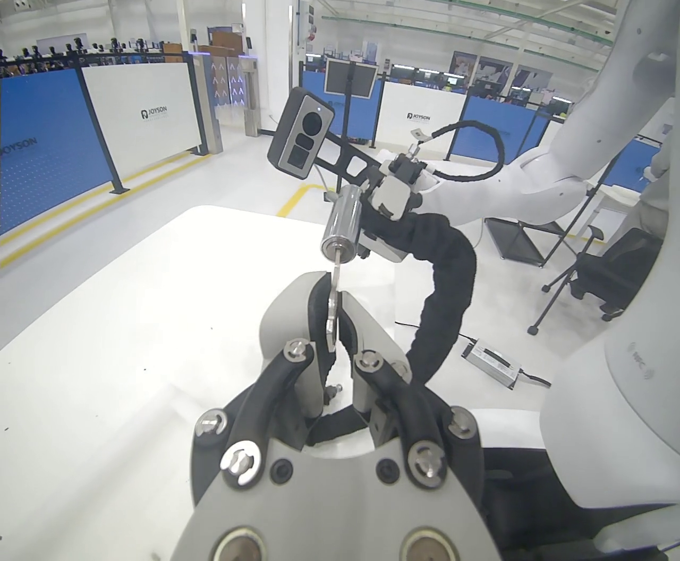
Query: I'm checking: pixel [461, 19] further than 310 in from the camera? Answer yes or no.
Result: No
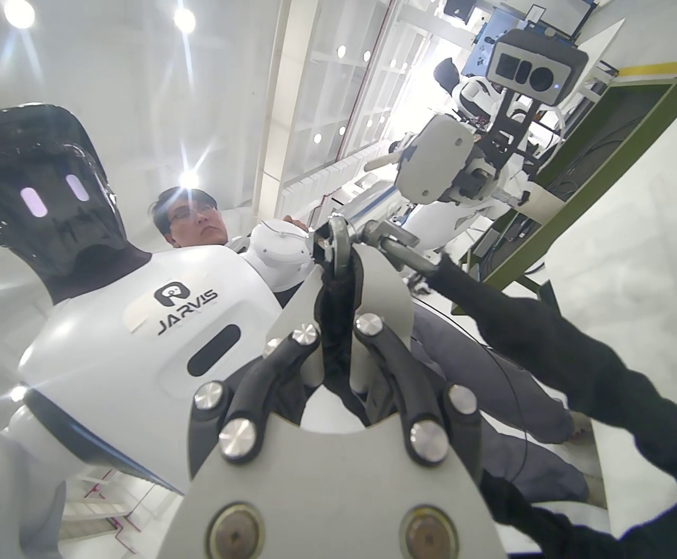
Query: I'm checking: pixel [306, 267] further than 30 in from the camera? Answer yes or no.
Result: No
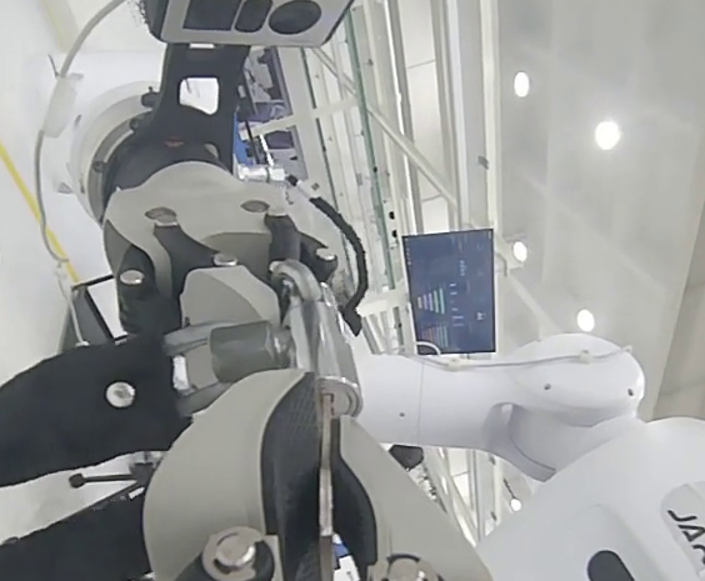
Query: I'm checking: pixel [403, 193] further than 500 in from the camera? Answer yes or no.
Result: No
